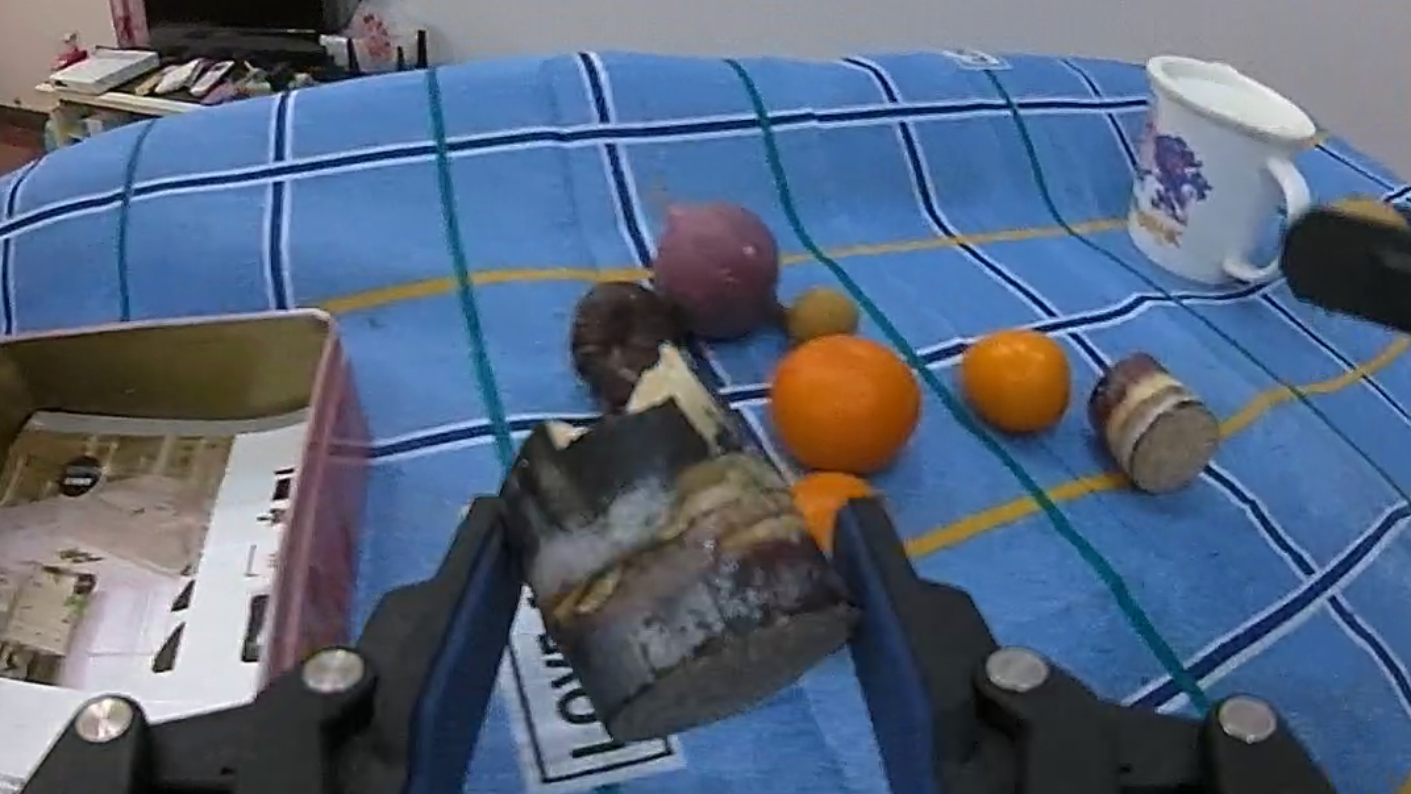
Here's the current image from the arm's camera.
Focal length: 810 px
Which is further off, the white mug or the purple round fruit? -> the white mug
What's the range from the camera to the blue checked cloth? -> approximately 19.3 cm
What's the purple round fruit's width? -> approximately 4.6 cm
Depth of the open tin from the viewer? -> approximately 23.3 cm
